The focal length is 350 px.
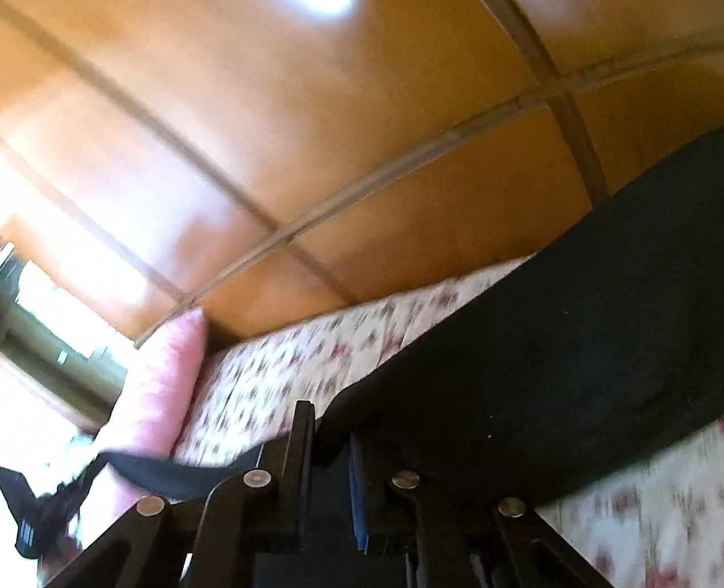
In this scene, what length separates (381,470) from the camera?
79 millimetres

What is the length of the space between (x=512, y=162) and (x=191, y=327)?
2.268 ft

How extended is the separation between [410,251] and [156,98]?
15.87 inches

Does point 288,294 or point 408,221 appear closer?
point 408,221

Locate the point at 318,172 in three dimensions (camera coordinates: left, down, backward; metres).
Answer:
(0.052, -0.150, -0.407)

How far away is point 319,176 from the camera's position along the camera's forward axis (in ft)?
1.347

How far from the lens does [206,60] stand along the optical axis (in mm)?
296

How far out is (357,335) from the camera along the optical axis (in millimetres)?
409

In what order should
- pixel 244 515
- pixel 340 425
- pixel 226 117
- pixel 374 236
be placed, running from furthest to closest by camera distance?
pixel 374 236 → pixel 226 117 → pixel 340 425 → pixel 244 515

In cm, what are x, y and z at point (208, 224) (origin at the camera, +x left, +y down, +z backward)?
(24.3, -11.5, -50.9)

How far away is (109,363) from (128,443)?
2793 mm

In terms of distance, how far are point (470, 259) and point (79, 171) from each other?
0.671 meters

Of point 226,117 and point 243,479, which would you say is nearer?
point 243,479

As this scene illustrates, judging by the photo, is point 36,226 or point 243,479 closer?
point 243,479

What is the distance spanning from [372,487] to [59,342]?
139.22 inches

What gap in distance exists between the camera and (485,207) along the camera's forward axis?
375mm

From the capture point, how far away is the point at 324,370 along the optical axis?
16.13 inches

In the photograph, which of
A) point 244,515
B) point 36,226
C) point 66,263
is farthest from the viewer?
point 66,263

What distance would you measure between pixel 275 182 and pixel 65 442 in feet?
8.531

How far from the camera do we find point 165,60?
0.970 ft

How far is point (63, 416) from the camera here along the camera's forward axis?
1702 millimetres

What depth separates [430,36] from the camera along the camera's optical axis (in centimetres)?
24.4

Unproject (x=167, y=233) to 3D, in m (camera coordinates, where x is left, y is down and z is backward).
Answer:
(0.341, -0.114, -0.537)
